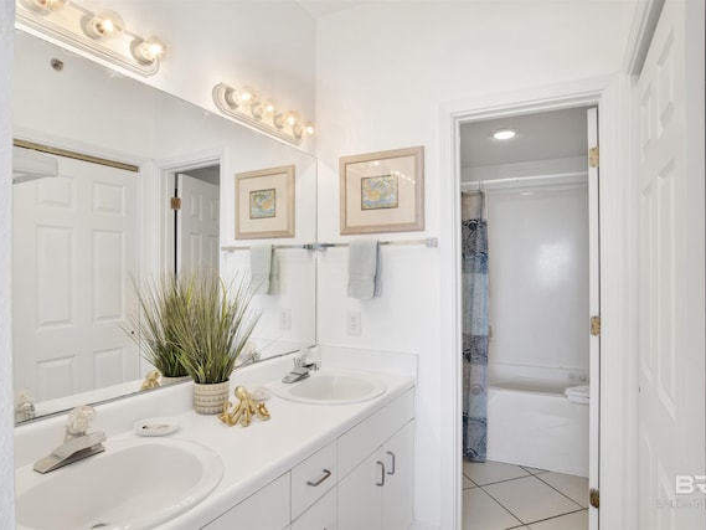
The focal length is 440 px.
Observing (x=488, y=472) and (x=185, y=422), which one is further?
(x=488, y=472)

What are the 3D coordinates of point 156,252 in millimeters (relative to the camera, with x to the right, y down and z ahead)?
(-685, -43, 1539)

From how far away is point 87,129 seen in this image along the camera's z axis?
1.35 m

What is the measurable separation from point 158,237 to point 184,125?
445 mm

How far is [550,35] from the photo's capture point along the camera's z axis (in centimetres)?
185

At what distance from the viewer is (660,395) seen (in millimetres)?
1186

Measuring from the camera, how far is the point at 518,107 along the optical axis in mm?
1926

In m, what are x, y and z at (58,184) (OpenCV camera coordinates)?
(-0.84, -0.23, 1.26)

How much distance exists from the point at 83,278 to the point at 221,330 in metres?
0.47

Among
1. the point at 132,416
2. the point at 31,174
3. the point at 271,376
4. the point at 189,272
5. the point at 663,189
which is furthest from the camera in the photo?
the point at 271,376

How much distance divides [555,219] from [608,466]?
2463 mm

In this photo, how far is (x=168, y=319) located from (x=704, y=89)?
1.61 m

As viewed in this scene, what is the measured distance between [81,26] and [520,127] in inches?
94.5

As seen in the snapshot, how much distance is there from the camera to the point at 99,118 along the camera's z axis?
1383mm

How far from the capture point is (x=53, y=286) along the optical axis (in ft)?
4.15

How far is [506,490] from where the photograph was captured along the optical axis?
261 cm

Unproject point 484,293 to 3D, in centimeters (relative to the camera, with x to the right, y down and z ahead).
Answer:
(100, 22, 329)

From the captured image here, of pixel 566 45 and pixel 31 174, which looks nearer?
pixel 31 174

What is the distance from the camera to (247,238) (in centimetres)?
202

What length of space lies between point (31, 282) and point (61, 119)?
47 cm

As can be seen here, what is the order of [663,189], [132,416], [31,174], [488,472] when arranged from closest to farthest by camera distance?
[31,174] → [663,189] → [132,416] → [488,472]

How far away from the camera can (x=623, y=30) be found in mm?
1709

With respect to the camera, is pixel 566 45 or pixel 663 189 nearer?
pixel 663 189
